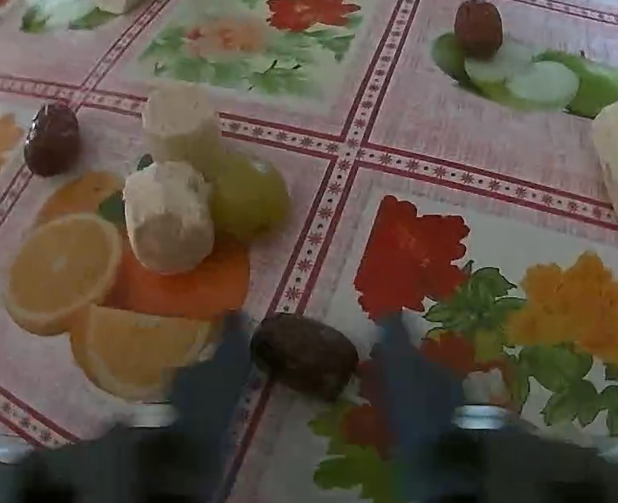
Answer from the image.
(1) ok so point [392, 268] and point [112, 184], which one is further away from the camera in this shot
Solution: point [112, 184]
(2) is point [81, 483] more distant from the lens than point [312, 44]
Write 1 for yes and 0 for no.
Solution: 0
(3) Estimate the distance from the camera to point [123, 475]. Give it in inches.
Solution: 2.6
(4) What's the depth to point [500, 379] (inches)?
Solution: 4.8
(5) What's the camera depth reading for point [89, 432] (inches)?
Solution: 4.9
